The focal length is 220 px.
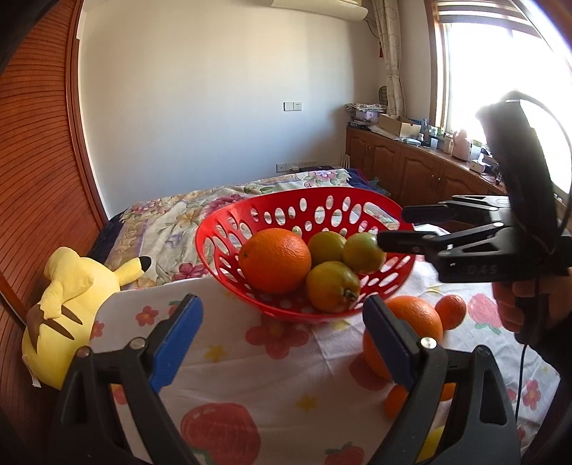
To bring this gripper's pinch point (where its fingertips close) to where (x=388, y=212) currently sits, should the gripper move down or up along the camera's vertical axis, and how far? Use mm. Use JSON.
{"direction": "up", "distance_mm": 68}

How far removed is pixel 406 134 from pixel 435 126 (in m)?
0.354

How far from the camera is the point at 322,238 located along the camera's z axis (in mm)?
286

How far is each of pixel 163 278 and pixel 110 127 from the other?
1.645m

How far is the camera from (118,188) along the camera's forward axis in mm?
1607

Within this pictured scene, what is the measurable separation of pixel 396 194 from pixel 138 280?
1805 millimetres

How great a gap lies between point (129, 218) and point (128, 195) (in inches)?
40.87

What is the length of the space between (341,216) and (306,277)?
136mm

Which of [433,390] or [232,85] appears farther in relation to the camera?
[232,85]

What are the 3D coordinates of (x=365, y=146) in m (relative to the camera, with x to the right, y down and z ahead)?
(0.752, -0.841, 1.820)

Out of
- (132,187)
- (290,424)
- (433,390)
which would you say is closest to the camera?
(433,390)

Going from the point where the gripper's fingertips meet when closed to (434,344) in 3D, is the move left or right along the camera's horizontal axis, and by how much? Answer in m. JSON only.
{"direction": "right", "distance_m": 0.059}

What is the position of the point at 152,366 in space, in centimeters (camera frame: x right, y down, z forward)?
(-4.8, 4.7, 5.8)

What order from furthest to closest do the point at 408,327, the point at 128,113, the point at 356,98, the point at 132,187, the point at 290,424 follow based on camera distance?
1. the point at 356,98
2. the point at 132,187
3. the point at 128,113
4. the point at 290,424
5. the point at 408,327

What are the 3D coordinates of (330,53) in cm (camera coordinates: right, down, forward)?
(43.6, -172.4, 149.0)

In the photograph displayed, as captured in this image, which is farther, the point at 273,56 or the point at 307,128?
the point at 307,128

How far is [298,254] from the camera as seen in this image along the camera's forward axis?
23.9 cm

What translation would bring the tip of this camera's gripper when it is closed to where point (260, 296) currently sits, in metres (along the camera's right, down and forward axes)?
(-0.029, 0.037, 0.130)

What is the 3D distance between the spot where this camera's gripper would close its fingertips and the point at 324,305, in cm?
10.6

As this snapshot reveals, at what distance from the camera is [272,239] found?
23.7 centimetres

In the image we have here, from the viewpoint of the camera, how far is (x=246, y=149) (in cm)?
186.0

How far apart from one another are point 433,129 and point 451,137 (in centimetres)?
22.7

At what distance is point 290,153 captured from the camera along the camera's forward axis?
200.8cm

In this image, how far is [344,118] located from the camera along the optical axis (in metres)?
1.936

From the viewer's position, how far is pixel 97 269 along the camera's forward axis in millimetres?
413

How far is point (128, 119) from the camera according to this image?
4.288 ft

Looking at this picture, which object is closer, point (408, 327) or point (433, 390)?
point (433, 390)
